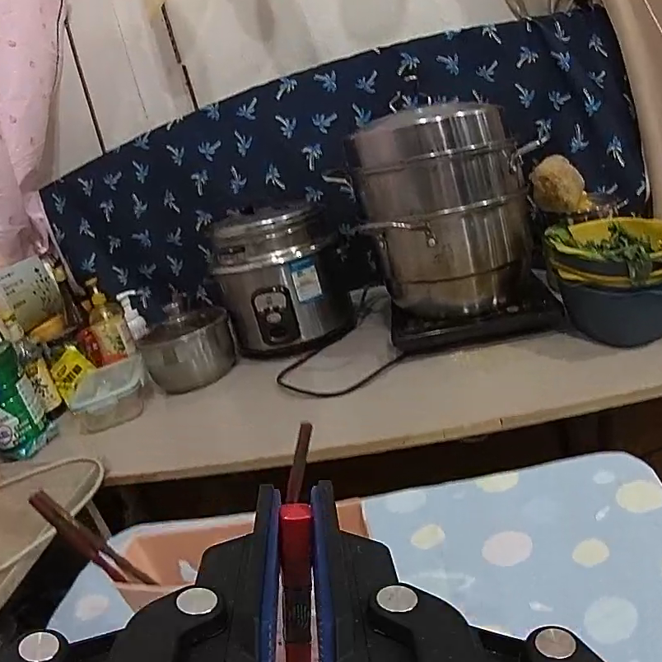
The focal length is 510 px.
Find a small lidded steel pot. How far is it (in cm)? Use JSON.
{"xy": [187, 349], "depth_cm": 91.6}
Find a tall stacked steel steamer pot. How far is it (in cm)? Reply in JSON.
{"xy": [443, 208], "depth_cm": 69.5}
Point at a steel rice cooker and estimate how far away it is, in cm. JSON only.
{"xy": [278, 282], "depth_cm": 88.8}
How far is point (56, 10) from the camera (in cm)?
101.3
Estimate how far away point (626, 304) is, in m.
0.587
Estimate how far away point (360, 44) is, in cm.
101.2
